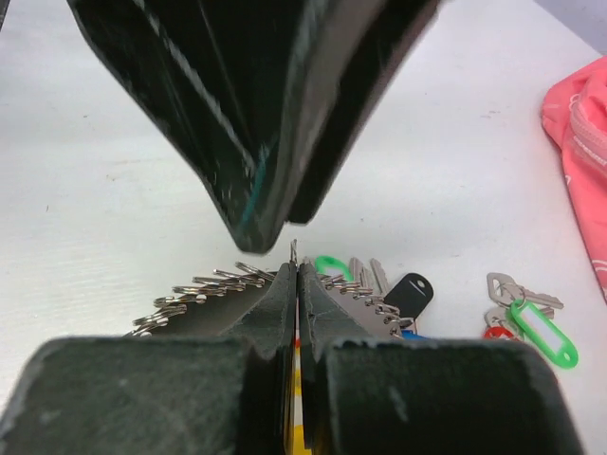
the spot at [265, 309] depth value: 95 millimeters.
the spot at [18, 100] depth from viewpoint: 290 millimeters.
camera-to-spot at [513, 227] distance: 285 millimeters.
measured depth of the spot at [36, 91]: 299 millimeters.
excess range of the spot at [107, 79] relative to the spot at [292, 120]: 247 millimeters.
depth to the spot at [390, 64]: 88 millimeters.
